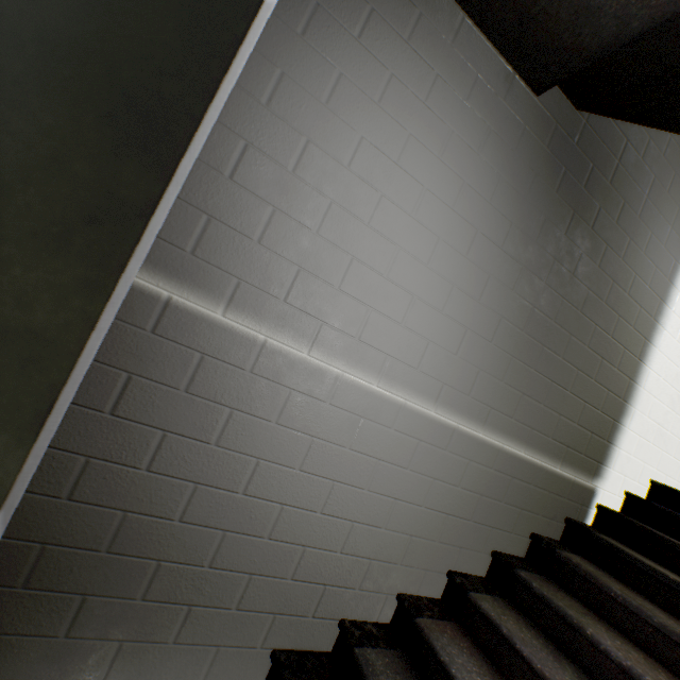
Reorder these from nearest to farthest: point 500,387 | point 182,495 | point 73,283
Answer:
1. point 73,283
2. point 182,495
3. point 500,387

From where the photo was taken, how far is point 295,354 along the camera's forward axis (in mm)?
1513

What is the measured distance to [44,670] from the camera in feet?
4.13

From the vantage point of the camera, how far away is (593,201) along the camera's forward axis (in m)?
2.18

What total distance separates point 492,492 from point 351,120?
219 centimetres

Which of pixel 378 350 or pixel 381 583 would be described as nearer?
pixel 378 350

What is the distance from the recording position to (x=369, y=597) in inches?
71.2

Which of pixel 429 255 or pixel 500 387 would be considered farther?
pixel 500 387

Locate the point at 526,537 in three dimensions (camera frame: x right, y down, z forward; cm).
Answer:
(124, 131, 227)

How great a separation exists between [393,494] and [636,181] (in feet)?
8.70

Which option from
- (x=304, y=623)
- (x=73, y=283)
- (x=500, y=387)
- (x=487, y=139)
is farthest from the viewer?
(x=500, y=387)

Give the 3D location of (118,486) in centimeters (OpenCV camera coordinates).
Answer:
(-84, 56, 129)

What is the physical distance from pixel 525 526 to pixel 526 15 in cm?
284

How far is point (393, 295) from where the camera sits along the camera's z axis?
1679 mm

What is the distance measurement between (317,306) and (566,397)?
1.87 m

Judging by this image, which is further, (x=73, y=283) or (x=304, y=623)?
(x=304, y=623)

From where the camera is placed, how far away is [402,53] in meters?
1.56

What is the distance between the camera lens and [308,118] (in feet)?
4.69

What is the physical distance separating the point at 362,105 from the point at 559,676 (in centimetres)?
264

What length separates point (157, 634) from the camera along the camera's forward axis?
4.61ft

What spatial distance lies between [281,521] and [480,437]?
3.99 ft

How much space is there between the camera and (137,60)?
50 cm

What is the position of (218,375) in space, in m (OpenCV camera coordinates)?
(-0.50, 0.15, 1.39)
